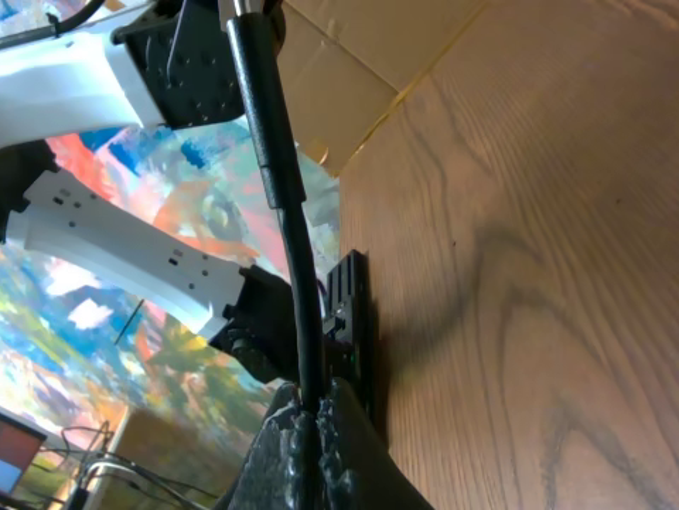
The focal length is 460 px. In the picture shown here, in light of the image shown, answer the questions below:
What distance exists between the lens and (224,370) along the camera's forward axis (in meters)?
1.400

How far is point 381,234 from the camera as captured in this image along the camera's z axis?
2.136 ft

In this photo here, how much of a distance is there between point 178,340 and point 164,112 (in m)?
1.177

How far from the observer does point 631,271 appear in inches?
12.29

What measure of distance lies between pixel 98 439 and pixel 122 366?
0.408 metres

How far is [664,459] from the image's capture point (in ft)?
0.796

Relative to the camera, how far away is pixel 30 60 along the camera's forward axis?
0.257 metres

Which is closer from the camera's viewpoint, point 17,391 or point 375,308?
point 375,308

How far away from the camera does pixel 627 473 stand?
25.2 centimetres

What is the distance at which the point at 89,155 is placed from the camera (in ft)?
3.153

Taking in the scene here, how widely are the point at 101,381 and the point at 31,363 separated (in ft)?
0.737

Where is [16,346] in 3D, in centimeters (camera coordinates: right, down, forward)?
(-101.0, 28.6, 134.7)

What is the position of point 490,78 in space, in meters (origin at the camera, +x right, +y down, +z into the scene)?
(0.200, -0.236, 0.629)

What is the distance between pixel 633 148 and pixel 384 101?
1.932 feet

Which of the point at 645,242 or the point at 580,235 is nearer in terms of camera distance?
the point at 645,242

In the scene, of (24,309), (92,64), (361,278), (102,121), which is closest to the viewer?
(92,64)

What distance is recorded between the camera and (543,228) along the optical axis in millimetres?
397
